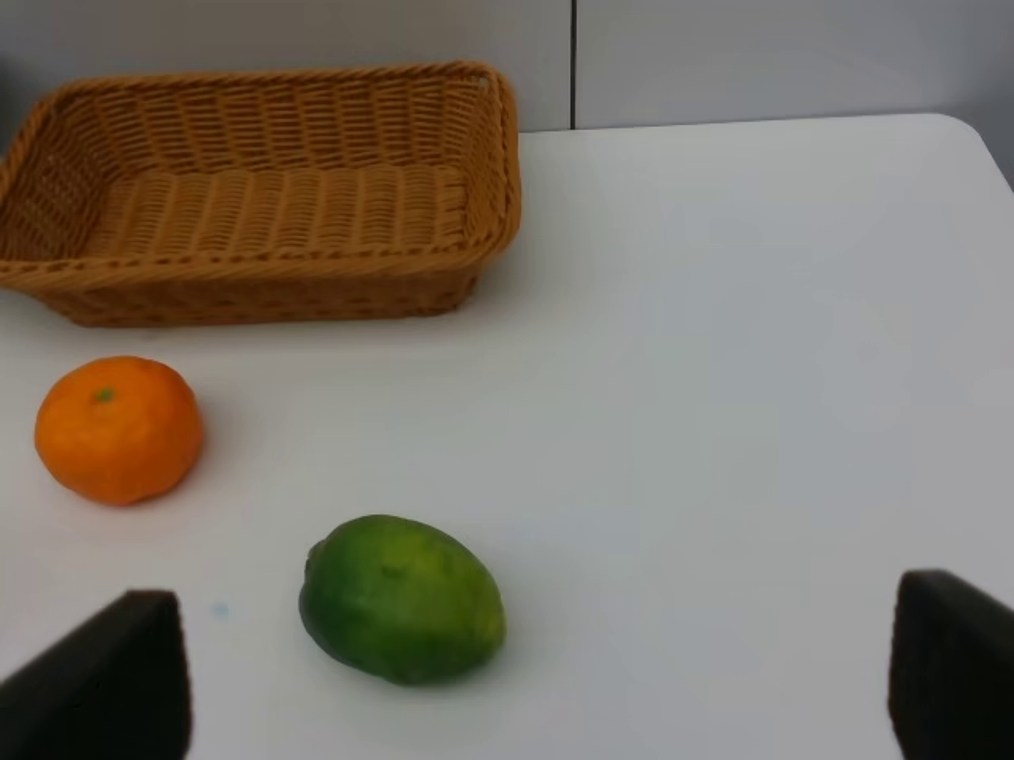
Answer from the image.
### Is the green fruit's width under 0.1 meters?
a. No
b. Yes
b

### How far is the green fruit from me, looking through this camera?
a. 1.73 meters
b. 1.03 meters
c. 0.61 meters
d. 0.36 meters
d

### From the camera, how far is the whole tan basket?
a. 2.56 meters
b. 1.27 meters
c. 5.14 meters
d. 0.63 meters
d

